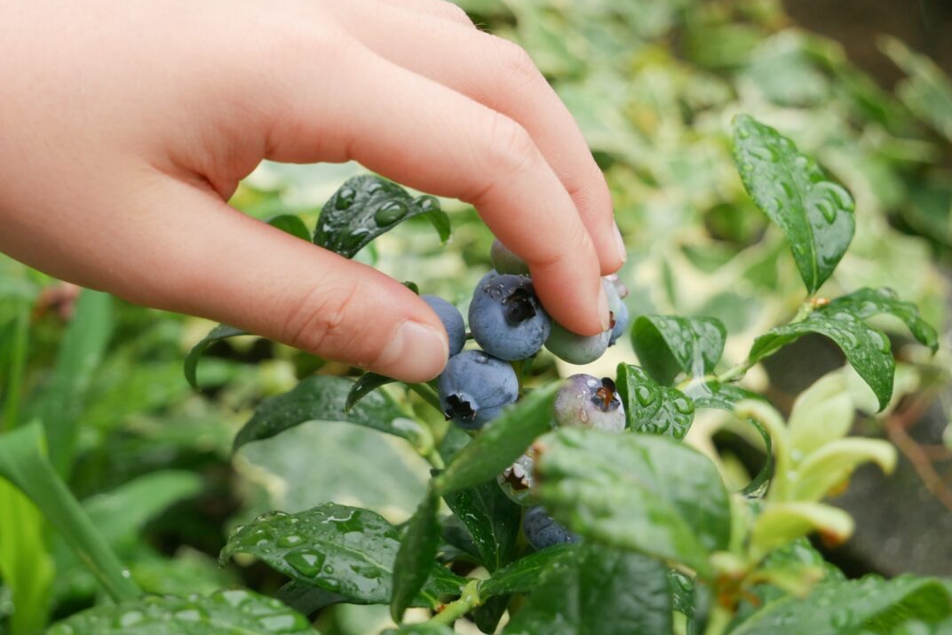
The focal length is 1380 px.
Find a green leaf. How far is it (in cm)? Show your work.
Location: (330, 551)
Endpoints: (234, 529), (458, 579)
Span in the image = √((458 - 234)² + (579 - 529)²) = 230 px
Real span ≈ 3.9 cm
Distance = focal length · real span / span in the image = 1380 · 3.9 / 230 = 23.4 cm
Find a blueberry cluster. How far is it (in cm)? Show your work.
Location: (497, 377)
Endpoints: (497, 240), (559, 543)
Span in the image = √((559 - 497)² + (543 - 240)²) = 309 px
Real span ≈ 5.5 cm
Distance = focal length · real span / span in the image = 1380 · 5.5 / 309 = 24.6 cm
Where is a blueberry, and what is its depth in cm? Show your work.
Location: (508, 317)
Endpoints: (487, 274), (527, 356)
Span in the image = √((527 - 487)² + (356 - 274)²) = 91 px
Real span ≈ 1.6 cm
Distance = focal length · real span / span in the image = 1380 · 1.6 / 91 = 24.3 cm
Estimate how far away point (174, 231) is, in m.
0.249
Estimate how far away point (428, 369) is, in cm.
24.3
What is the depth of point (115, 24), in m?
0.246
